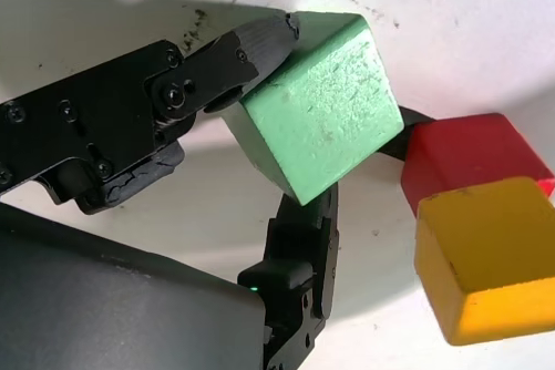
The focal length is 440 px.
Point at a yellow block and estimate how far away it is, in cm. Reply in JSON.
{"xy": [493, 263], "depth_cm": 15.7}
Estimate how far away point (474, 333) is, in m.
0.173
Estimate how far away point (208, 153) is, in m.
0.227
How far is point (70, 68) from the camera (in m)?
0.189
